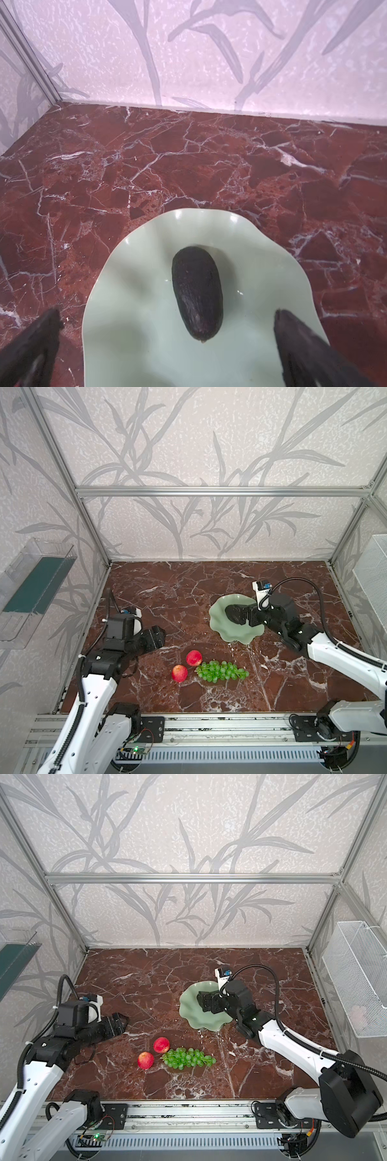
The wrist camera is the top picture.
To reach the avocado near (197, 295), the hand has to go right.
